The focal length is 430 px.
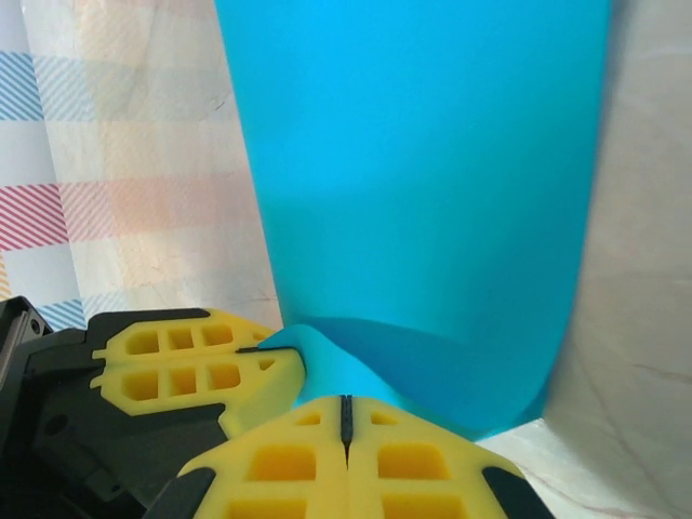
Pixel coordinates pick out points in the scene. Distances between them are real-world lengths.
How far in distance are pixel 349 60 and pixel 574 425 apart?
97 mm

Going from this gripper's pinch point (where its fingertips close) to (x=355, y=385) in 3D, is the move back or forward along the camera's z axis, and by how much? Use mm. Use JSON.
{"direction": "forward", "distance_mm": 42}

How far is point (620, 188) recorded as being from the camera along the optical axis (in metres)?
0.070

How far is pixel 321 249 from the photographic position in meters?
0.136

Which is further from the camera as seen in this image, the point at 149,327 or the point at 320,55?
the point at 149,327

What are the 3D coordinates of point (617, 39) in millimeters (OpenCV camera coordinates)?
(44, -35, 66)

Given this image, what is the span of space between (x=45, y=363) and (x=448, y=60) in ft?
0.454

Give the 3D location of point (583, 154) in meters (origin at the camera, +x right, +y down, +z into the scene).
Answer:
(0.042, -0.019, 0.073)

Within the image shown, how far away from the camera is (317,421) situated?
80mm

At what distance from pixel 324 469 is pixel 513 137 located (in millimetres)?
68

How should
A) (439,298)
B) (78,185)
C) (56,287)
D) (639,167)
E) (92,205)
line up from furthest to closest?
1. (56,287)
2. (78,185)
3. (92,205)
4. (439,298)
5. (639,167)

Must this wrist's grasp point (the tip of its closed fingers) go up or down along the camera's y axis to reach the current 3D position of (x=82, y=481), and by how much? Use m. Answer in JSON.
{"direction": "down", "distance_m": 0.028}

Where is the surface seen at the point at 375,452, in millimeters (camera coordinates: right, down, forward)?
(6, 31, 68)

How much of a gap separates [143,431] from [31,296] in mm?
631

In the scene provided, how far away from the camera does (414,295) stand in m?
0.109

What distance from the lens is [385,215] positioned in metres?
0.111

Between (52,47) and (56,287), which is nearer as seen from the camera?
(52,47)

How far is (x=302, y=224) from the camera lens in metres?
0.141

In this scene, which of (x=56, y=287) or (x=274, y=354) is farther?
(x=56, y=287)

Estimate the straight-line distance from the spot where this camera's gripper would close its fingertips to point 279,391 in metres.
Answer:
0.051

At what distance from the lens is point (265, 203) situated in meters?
0.154

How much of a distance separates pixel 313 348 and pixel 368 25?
9.8 cm

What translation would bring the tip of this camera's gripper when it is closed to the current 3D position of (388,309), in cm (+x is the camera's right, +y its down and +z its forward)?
(1.2, -2.2, 2.5)

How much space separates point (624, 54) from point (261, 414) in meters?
0.124

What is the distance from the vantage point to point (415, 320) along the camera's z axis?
11.1 cm

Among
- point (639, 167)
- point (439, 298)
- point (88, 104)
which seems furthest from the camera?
point (88, 104)

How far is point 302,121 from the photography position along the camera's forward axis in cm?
12.9
